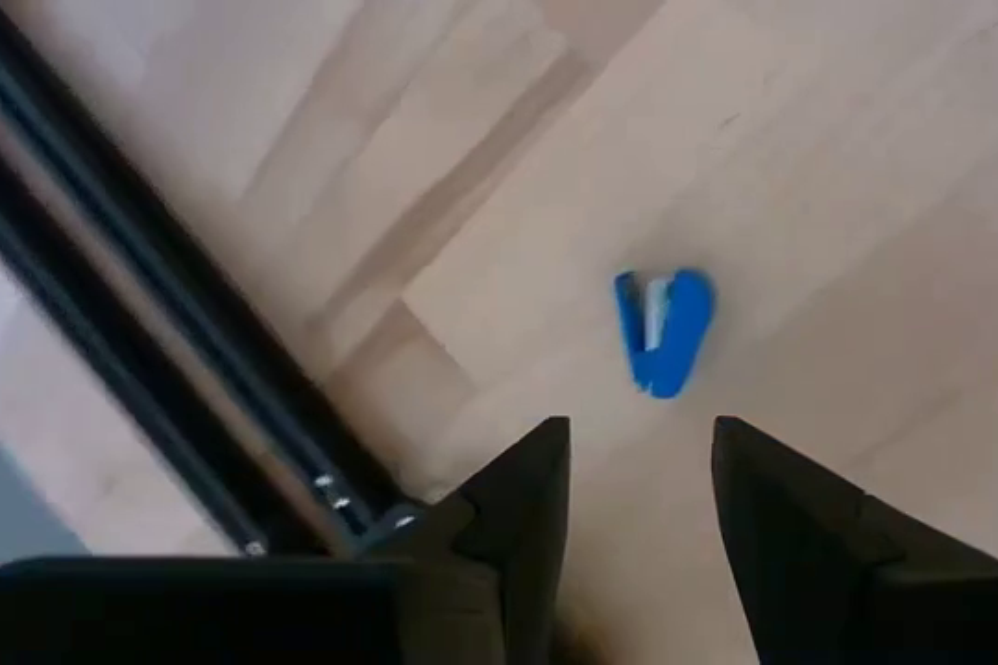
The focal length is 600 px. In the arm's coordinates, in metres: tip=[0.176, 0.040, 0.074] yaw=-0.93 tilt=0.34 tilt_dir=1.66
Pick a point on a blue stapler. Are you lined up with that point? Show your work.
Blue stapler: pixel (662, 331)
Going straight down, the gripper lands at: (688, 363)
Error right in the picture ~ -0.008 m
Error up in the picture ~ 0.009 m
Picture right, in the arm's axes = (cos(yaw), sin(yaw)) = (cos(-0.93), sin(-0.93)) = (0.598, -0.802)
Picture up, in the arm's axes = (-sin(yaw), cos(yaw)) = (0.802, 0.598)
Move = error right * picture right + error up * picture up = -0.008 * (0.598, -0.802) + 0.009 * (0.802, 0.598) = (0.002, 0.012) m
Goal = tip + move = (0.176, 0.040) + (0.002, 0.012) = (0.178, 0.052) m
Distance to move = sqrt(0.002**2 + 0.012**2) = 0.012 m
Lined up (within 0.02 m)? 0.012 < 0.02, so yes
